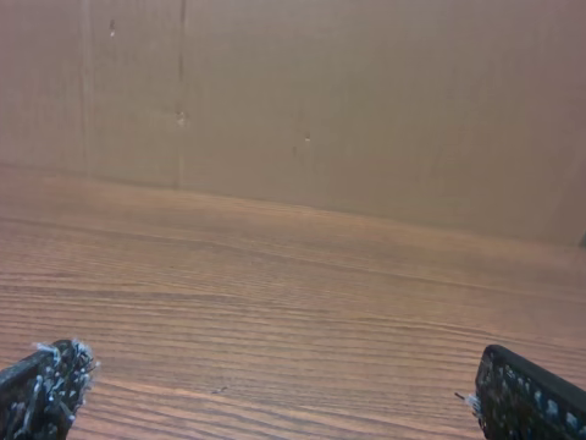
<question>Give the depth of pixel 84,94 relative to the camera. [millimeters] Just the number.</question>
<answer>581</answer>
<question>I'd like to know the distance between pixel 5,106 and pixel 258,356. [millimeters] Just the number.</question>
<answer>561</answer>
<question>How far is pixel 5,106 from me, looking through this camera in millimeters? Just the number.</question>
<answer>592</answer>
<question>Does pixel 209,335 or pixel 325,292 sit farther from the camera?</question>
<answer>pixel 325,292</answer>
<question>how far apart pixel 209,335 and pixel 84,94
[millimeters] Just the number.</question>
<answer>437</answer>
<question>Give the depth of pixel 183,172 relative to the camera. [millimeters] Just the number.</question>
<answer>626</answer>
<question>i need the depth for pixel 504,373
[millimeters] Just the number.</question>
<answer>84</answer>
